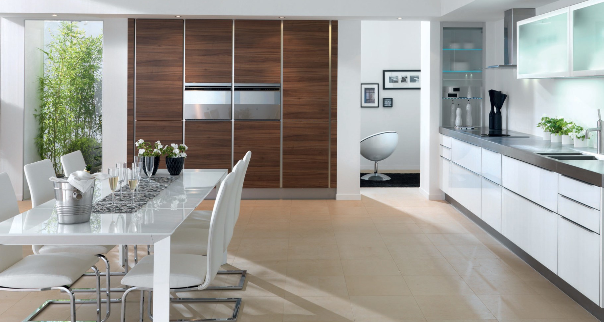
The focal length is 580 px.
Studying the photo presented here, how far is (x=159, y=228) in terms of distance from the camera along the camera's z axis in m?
2.53

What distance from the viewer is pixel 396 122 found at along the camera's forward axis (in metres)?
9.72

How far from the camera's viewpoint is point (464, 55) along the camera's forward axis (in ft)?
22.7

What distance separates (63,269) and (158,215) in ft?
1.74

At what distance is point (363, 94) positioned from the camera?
9.74 meters

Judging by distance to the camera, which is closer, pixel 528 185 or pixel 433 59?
pixel 528 185

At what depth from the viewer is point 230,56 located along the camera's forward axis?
22.9 ft

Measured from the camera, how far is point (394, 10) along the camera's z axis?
638 cm

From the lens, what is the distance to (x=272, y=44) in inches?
275

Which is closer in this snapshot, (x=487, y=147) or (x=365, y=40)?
(x=487, y=147)

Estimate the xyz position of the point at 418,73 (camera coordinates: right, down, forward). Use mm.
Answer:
(1965, -1482, 9663)

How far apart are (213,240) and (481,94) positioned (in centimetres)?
501

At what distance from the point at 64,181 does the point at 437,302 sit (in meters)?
2.26

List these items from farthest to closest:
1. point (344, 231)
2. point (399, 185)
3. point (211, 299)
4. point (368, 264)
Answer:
point (399, 185) > point (344, 231) > point (368, 264) > point (211, 299)

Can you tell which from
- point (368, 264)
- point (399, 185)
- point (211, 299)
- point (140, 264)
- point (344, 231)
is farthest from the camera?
point (399, 185)

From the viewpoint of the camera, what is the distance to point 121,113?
718 centimetres

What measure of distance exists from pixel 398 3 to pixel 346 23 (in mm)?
832

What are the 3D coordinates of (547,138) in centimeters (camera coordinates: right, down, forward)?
(224, -21, 517)

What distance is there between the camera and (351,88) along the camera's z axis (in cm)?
711

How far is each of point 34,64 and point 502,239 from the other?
5851 millimetres

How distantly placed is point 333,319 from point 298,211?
10.6 ft

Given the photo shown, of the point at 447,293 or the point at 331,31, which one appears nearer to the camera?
the point at 447,293

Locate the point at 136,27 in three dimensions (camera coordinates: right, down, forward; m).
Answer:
(-1.97, -1.59, 6.91)
